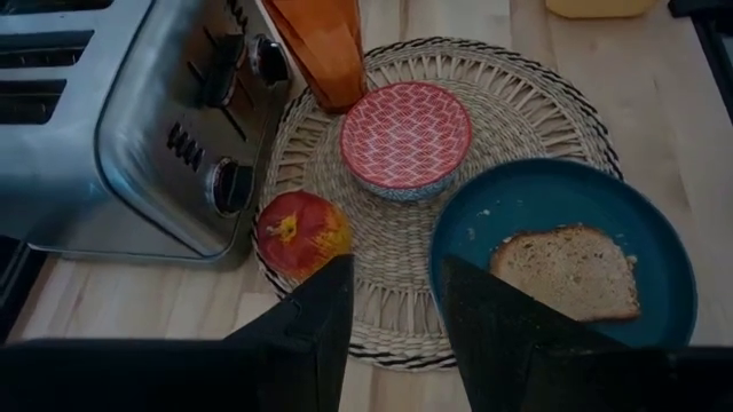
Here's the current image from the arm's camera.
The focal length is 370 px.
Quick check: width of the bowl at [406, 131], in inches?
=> 4.7
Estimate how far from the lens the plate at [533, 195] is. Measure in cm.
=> 34.5
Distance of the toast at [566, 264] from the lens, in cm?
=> 31.2
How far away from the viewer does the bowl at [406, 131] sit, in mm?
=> 349
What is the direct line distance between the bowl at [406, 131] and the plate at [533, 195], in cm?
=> 13.3
